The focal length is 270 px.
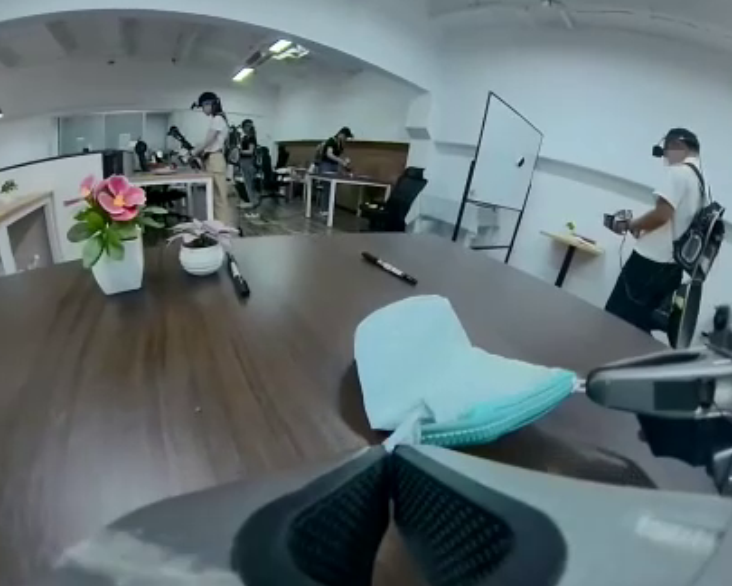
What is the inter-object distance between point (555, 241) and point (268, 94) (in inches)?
227.56

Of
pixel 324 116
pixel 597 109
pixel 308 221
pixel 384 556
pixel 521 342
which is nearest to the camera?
pixel 384 556

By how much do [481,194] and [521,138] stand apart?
745 millimetres

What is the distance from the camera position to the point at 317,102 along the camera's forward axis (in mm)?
4844

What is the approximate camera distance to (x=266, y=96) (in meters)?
4.81

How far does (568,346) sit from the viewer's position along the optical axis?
323 millimetres

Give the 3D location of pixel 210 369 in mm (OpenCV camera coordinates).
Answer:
(-132, 63, 210)

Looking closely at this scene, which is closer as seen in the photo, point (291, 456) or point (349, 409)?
point (291, 456)

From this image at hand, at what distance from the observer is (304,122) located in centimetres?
518.4

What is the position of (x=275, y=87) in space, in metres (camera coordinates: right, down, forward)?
(-1.883, -4.218, 4.808)

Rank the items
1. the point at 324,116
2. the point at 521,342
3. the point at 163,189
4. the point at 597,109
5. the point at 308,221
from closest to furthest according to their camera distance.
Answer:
the point at 521,342 < the point at 597,109 < the point at 163,189 < the point at 308,221 < the point at 324,116

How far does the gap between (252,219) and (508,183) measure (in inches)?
132.44

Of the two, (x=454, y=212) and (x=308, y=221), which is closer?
(x=454, y=212)

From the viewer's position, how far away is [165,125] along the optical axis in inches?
153.25

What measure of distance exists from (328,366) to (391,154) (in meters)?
4.33

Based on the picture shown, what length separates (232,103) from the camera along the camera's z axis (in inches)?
176.77

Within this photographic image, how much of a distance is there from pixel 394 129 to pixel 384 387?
4.38 meters

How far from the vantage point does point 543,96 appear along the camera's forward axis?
2207mm

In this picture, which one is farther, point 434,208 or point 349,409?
point 434,208

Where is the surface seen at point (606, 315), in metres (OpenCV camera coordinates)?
(0.517, 0.042, 0.466)

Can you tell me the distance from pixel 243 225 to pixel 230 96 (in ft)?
10.25

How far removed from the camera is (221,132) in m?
2.36

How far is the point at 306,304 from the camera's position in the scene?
33.2 cm
